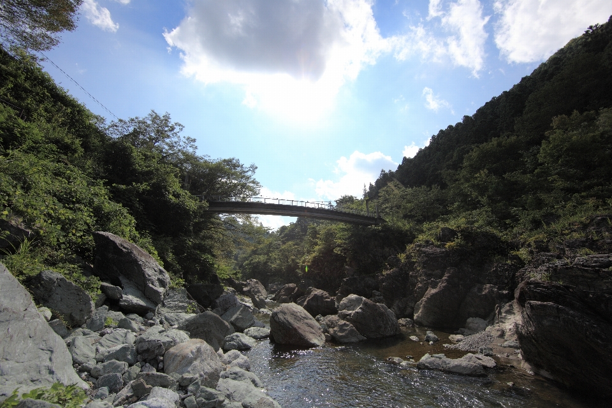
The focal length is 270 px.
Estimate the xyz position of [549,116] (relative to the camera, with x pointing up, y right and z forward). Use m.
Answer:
(10.52, 29.39, 32.81)

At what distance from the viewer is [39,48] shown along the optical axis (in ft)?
51.4

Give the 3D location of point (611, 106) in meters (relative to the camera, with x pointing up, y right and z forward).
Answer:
(9.79, 30.53, 27.17)

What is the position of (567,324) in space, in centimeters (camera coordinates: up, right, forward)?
(-369, 801, 833)

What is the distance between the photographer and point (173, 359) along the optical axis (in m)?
6.51

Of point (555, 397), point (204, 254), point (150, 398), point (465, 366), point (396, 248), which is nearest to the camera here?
point (150, 398)

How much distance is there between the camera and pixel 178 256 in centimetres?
1583

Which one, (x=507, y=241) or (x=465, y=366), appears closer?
(x=465, y=366)

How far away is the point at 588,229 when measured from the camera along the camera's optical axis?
1359 cm

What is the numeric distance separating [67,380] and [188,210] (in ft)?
45.5

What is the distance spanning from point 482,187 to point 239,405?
29863 millimetres

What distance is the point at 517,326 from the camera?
10.2m

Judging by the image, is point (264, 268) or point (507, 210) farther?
point (264, 268)

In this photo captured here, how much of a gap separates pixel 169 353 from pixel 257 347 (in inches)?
246

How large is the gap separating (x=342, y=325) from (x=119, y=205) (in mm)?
12359

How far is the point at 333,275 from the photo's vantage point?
3269cm

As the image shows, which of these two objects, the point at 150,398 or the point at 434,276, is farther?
the point at 434,276

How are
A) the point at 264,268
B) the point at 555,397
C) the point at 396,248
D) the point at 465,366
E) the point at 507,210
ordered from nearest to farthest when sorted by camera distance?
the point at 555,397 < the point at 465,366 < the point at 507,210 < the point at 396,248 < the point at 264,268

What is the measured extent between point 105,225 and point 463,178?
34.2m

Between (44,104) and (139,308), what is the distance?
50.6ft

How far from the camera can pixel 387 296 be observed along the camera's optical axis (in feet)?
76.8

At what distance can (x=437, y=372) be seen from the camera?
31.3 ft

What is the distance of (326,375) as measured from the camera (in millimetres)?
9547
